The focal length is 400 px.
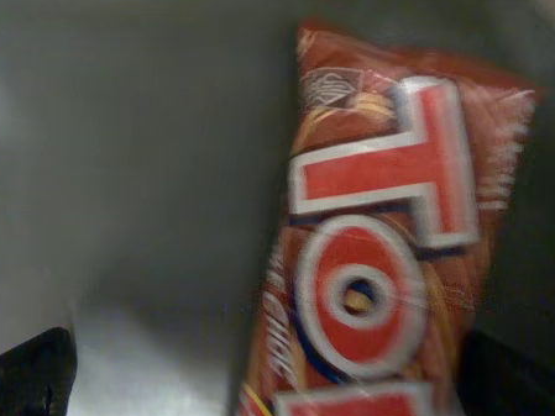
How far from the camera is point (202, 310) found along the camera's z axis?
9.8cm

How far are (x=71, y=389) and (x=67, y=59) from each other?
7.9cm

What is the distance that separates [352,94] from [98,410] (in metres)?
0.095

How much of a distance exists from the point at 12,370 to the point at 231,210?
0.055m

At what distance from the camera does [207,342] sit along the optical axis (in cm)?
9.8

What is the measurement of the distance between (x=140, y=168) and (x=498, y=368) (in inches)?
3.46

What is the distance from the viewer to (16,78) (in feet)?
0.300

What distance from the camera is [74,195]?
94 mm

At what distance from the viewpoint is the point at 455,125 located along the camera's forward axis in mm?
88

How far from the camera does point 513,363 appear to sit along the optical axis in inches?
3.01

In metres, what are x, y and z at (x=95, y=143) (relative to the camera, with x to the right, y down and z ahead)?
(-0.043, -0.015, 0.094)

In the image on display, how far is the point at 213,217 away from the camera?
97mm

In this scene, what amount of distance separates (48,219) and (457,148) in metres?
0.095

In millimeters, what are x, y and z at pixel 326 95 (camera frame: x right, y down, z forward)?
(11, -25, 89)

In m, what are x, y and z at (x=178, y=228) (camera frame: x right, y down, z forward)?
(-0.024, 0.005, 0.097)

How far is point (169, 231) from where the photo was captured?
0.096 metres

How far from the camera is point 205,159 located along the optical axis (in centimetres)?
9.6

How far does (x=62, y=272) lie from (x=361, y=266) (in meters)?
0.071
